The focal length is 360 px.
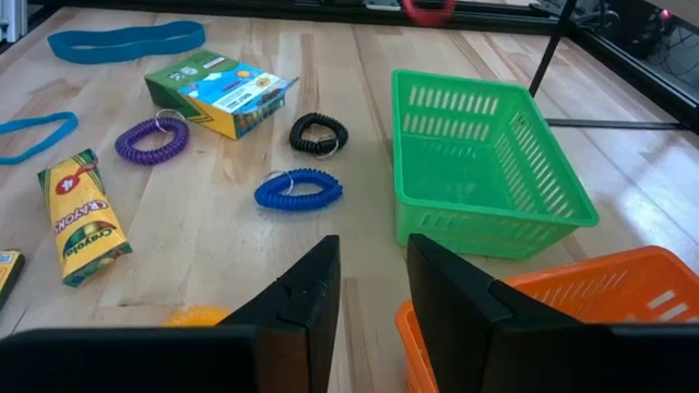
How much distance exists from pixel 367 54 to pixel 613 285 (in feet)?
1.173

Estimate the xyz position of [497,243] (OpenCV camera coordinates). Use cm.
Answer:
(9.2, 3.0, 22.1)

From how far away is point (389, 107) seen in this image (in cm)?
35.7

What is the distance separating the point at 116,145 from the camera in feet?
0.880

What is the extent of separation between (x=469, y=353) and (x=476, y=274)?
0.017 m

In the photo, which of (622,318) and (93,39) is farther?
(93,39)

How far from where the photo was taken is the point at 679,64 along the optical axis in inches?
98.94

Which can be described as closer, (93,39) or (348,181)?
(348,181)

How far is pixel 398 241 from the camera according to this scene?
0.235m

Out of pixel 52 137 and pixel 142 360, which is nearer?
pixel 142 360

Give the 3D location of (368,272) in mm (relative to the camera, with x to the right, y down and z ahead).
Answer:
(12, 48, 221)

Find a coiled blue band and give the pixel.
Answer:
(297, 189)

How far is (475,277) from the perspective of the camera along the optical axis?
76mm

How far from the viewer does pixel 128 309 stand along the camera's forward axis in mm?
190

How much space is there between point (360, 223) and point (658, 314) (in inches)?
6.74

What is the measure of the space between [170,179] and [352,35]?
1.074ft

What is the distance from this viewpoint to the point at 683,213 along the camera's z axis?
11.40 inches

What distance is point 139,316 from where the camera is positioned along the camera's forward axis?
0.187m
